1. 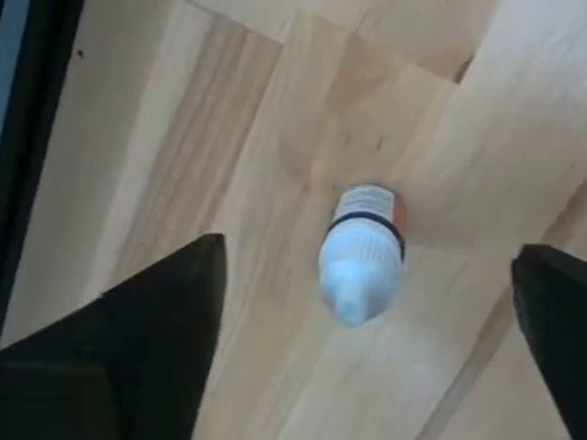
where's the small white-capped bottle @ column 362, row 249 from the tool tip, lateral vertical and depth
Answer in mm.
The small white-capped bottle @ column 362, row 249 is 3 mm to the left, 5 mm up and 4 mm back.
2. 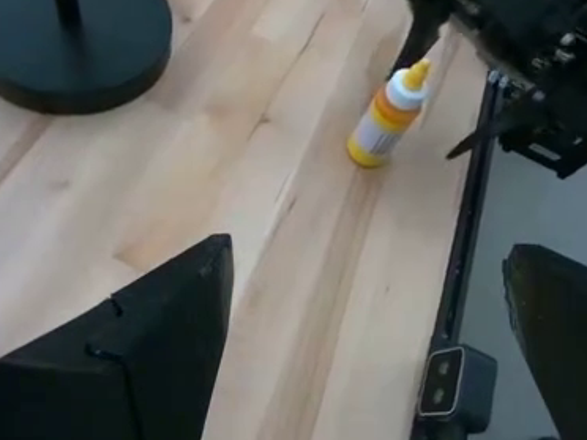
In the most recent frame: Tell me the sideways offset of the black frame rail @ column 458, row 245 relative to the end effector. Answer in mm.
Approximately 96 mm to the right.
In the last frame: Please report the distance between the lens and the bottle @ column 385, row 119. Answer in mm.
378 mm from the camera.
